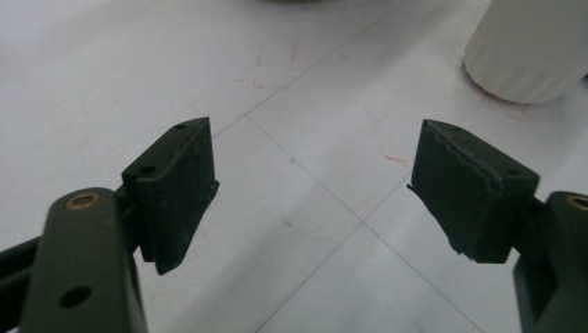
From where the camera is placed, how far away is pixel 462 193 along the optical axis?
3.31 inches

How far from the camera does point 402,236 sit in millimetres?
145

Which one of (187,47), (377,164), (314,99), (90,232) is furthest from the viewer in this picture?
(187,47)

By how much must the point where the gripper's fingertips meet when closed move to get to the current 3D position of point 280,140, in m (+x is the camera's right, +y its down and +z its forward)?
(-0.012, -0.010, 0.064)

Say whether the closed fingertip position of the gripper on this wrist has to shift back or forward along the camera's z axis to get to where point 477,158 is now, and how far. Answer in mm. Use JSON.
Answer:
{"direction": "back", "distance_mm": 28}

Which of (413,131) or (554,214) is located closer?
(554,214)

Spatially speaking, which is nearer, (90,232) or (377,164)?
(90,232)

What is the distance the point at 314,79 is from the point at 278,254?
11.3cm

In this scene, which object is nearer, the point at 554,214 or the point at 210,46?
the point at 554,214

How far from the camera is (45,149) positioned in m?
0.169

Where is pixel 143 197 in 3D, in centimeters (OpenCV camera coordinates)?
(-3.6, 0.7, 7.2)

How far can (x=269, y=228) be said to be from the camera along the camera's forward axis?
0.481 feet

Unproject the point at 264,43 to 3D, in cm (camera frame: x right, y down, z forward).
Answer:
(-2.1, -8.6, 21.1)

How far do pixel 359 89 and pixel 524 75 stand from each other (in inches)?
3.46

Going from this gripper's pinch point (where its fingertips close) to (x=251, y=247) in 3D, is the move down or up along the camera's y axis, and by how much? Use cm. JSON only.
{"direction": "down", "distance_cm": 4.3}

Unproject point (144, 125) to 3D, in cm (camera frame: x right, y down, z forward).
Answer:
(-8.8, -2.4, 17.7)

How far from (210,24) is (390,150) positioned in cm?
16.0

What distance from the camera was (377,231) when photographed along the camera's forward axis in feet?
0.480

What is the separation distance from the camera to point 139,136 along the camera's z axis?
0.568 feet

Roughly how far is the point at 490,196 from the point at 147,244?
3.42 inches

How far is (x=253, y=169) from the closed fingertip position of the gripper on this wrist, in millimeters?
61

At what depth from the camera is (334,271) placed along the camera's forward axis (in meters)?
0.137

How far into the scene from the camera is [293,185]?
15.8cm

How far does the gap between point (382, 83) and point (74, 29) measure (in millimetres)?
224

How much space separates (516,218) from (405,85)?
0.135m

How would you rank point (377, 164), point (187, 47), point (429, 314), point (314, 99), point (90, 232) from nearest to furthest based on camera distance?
point (90, 232) < point (429, 314) < point (377, 164) < point (314, 99) < point (187, 47)

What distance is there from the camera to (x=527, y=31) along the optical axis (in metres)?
0.146
